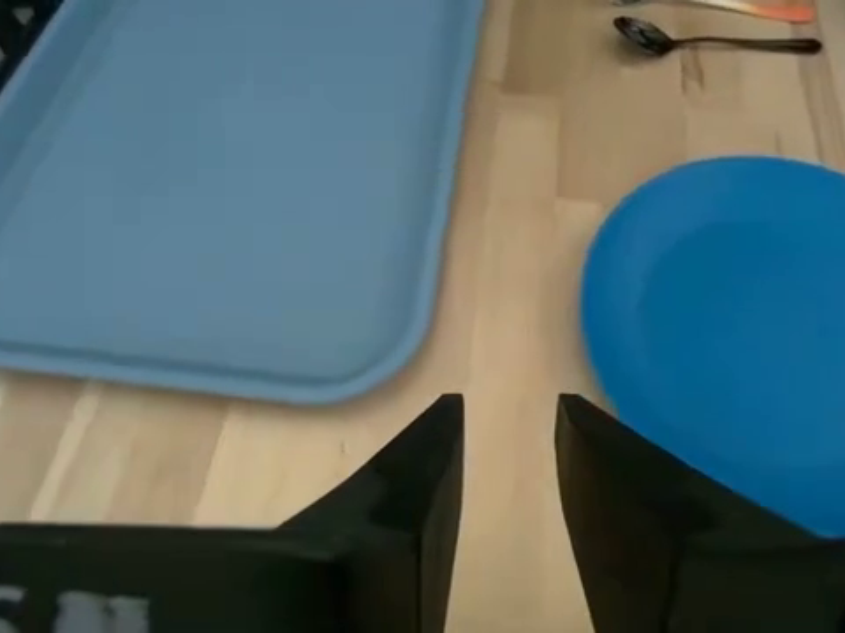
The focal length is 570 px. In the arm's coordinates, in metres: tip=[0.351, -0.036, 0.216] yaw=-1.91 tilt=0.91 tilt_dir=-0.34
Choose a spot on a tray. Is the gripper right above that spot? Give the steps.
Tray: at (175, 236)
Where the gripper would land: (473, 585)
Gap right in the image ≈ -0.211 m
Gap up in the image ≈ 0.225 m
Image right, in the arm's axes = (cos(yaw), sin(yaw)) = (cos(-1.91), sin(-1.91)) = (-0.333, -0.943)
Image up, in the arm's axes = (-sin(yaw), cos(yaw)) = (0.943, -0.333)
Move = gap right * image right + gap up * image up = -0.211 * (-0.333, -0.943) + 0.225 * (0.943, -0.333) = (0.282, 0.124) m
New position = tip + move = (0.351, -0.036) + (0.282, 0.124) = (0.633, 0.088) m
Distance to move = sqrt(0.282^2 + 0.124^2) = 0.308 m
Lined up (within 0.02 m)? 0.308 >= 0.02, so no
